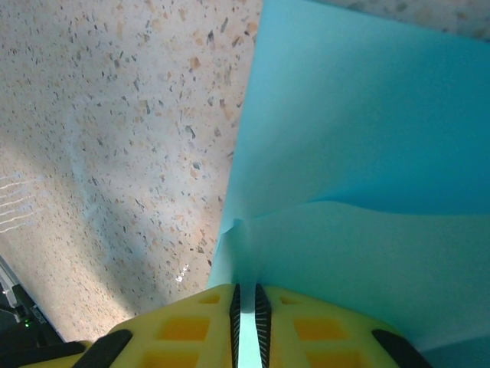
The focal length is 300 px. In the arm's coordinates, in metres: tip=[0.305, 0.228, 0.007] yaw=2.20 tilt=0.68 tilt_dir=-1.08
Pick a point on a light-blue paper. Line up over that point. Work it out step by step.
Light-blue paper: pixel (357, 205)
Where the gripper would land: (250, 298)
Error right in the picture ≈ 0.029 m
Error up in the picture ≈ 0.040 m
Picture right, in the arm's axes = (cos(yaw), sin(yaw)) = (cos(2.20), sin(2.20)) = (-0.589, 0.808)
Picture up, in the arm's axes = (-sin(yaw), cos(yaw)) = (-0.808, -0.589)
Move = error right × picture right + error up × picture up = 0.029 × (-0.589, 0.808) + 0.040 × (-0.808, -0.589) = (-0.049, 0.000) m
Target = tip + move = (0.305, 0.228) + (-0.049, 0.000) = (0.256, 0.228) m
Distance to move = √((-0.049)² + 0.000²) = 0.049 m
Lined up before moving (within 0.02 m)? 0.049 ≥ 0.02, so no
